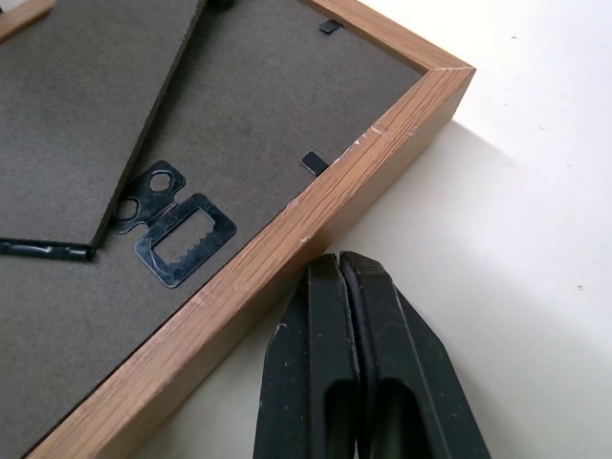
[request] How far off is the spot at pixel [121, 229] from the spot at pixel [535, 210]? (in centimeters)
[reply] About 11.5 cm
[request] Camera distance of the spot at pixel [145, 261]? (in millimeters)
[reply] About 87 mm
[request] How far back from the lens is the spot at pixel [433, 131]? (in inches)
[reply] About 4.6 in
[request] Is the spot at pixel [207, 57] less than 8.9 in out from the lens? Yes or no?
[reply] Yes
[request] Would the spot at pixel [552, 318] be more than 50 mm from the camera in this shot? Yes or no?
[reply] Yes
